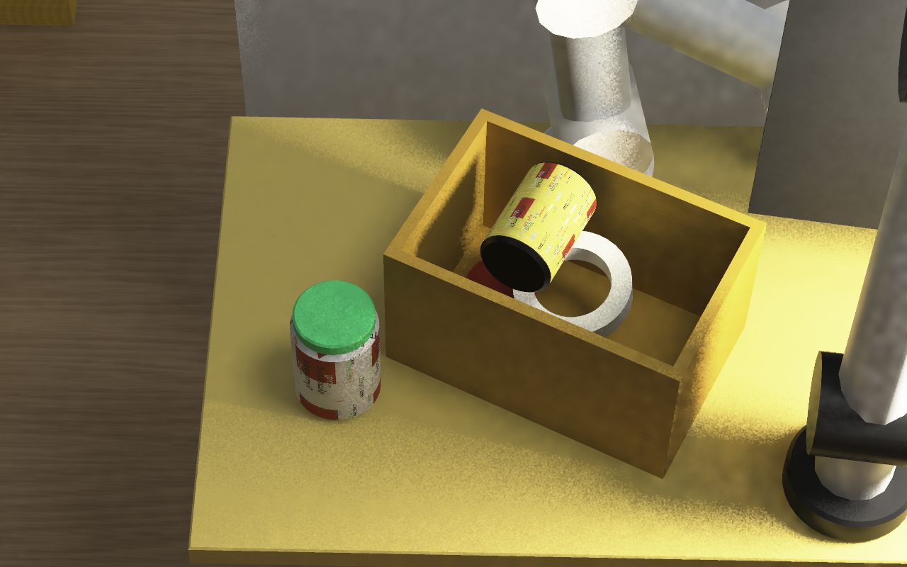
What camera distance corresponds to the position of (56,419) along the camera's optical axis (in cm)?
307.6

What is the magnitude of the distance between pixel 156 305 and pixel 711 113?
0.993 m

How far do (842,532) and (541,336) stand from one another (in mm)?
337

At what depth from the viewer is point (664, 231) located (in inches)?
82.46

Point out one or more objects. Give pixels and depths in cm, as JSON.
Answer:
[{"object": "jar", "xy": [336, 350], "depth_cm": 199.9}]

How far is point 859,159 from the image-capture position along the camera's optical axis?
2002mm

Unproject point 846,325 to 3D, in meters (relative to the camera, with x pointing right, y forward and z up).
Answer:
(0.393, 2.169, -0.042)

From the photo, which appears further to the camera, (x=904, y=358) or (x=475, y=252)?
(x=475, y=252)

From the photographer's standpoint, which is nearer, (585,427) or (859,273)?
(585,427)

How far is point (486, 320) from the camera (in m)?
2.002

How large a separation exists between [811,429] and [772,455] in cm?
13.8

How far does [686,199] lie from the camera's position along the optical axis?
2.045 metres

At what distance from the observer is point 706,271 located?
211.1 cm

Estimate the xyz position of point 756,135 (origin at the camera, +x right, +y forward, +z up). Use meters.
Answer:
(0.323, 2.312, 0.158)

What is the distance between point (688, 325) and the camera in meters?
2.164

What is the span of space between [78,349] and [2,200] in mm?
308

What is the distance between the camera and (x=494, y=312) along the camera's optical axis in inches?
78.21
